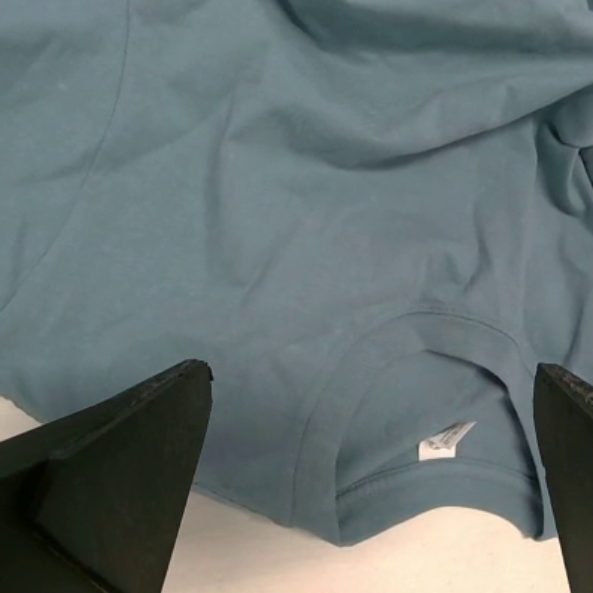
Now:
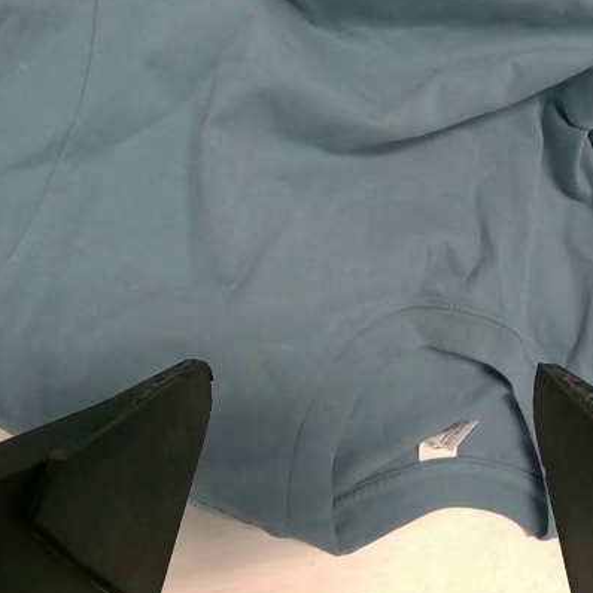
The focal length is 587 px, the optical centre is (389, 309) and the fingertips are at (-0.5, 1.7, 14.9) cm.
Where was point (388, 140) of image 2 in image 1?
[391, 156]
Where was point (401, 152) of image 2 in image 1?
[403, 167]
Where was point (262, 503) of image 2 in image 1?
[269, 494]
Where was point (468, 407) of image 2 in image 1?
[466, 409]
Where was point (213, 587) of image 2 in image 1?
[220, 577]
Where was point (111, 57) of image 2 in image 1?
[139, 78]
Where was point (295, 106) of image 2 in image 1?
[306, 123]
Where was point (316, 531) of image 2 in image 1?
[320, 521]
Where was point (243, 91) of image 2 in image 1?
[258, 110]
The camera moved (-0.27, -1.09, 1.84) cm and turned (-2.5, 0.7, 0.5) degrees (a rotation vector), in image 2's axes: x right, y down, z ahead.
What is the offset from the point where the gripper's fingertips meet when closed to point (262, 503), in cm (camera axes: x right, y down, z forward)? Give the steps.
Match in image 1: (269, 494)
Lens distortion: small
Without the rotation = (269, 494) rotated by (2.5, -0.7, -0.5) degrees = (265, 468)
Disparity in y = 468 - 503 = -35 px
Pixels from centre = 468 - 309 = 159 px
Depth = (focal length · move down - pixels from centre · move ahead) / disparity = (587 · (-1.09) - 159 · 1.84) / (-35) = (-639.83 - 292.56) / (-35) = -932.39 / (-35) = 26.6 cm
Right of the camera = (x - centre x) · depth / focal length = (262 - 389) · 26.6 / 587 = -5.8 cm
Down from the camera = (y - centre y) · depth / focal length = (503 - 309) · 26.6 / 587 = 8.8 cm
From the fingertips = (right, down, depth) - fingertips = (-5.8, 8.8, 26.6) - (-0.5, 1.7, 14.9) = (-5.3, 7.1, 11.7) cm
Between the fingers? no
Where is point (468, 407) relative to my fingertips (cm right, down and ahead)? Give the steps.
Match in image 1: (466, 409)
Lens distortion: small
Without the rotation = (466, 409) rotated by (2.5, -0.7, -0.5) degrees = (459, 382)
Disparity in y = 382 - 407 = -25 px
Pixels from centre = 382 - 309 = 73 px
Depth = (focal length · move down - pixels from centre · move ahead) / disparity = (587 · (-1.09) - 73 · 1.84) / (-25) = (-639.83 - 134.32) / (-25) = -774.15 / (-25) = 31.0 cm
Right of the camera = (x - centre x) · depth / focal length = (468 - 389) · 31.0 / 587 = 4.2 cm
Down from the camera = (y - centre y) · depth / focal length = (407 - 309) · 31.0 / 587 = 5.2 cm
From the fingertips = (right, down, depth) - fingertips = (4.2, 5.2, 31.0) - (-0.5, 1.7, 14.9) = (4.7, 3.5, 16.1) cm
Between the fingers? no
